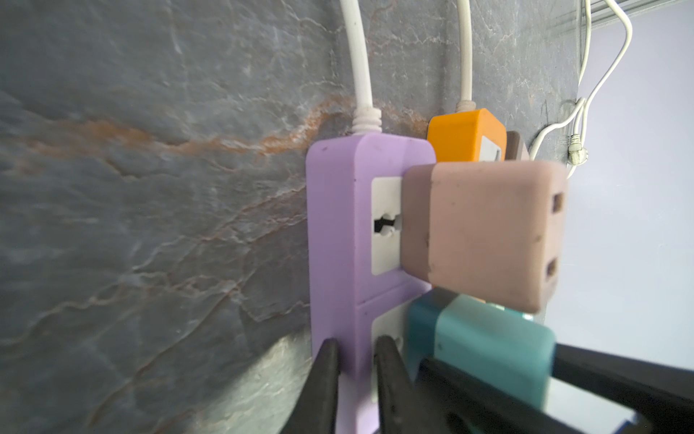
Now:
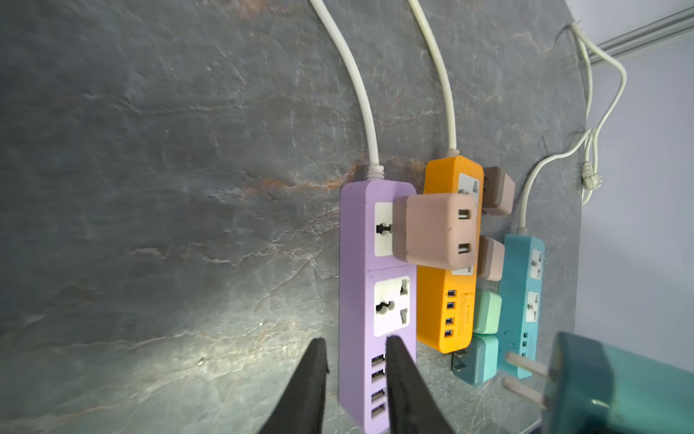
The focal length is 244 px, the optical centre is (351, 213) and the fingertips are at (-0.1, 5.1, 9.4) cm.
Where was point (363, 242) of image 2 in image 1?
[351, 251]
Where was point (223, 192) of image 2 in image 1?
out of view
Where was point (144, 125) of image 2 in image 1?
out of view
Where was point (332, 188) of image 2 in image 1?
[274, 153]
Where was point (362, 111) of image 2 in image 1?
[339, 5]
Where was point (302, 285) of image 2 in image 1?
[214, 343]
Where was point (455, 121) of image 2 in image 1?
[471, 60]
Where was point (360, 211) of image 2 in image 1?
[343, 194]
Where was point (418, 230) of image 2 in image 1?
[458, 233]
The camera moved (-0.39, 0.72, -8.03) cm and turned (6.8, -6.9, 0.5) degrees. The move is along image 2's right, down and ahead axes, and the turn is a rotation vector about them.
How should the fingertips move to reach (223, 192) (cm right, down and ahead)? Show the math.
Same point in image 1: out of view, so can't triangulate
Depth ≈ 13.8 cm
Right of the camera = (x − centre x) × depth ÷ focal length = (223 − 351) × 13.8 ÷ 244 = -7.2 cm
Down from the camera = (y − centre y) × depth ÷ focal length = (192 − 213) × 13.8 ÷ 244 = -1.2 cm
From the fingertips = (right, down, depth) − fingertips = (-7.2, -1.2, 13.8) − (-0.1, 5.1, 9.4) = (-7.1, -6.3, 4.4) cm
Between the fingers? no
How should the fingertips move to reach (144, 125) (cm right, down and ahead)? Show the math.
Same point in image 1: out of view, so can't triangulate
Depth ≈ 11.9 cm
Right of the camera ≈ -10.1 cm
Down from the camera ≈ -4.0 cm
From the fingertips = (right, down, depth) − fingertips = (-10.1, -4.0, 11.9) − (-0.1, 5.1, 9.4) = (-10.0, -9.1, 2.5) cm
Between the fingers? no
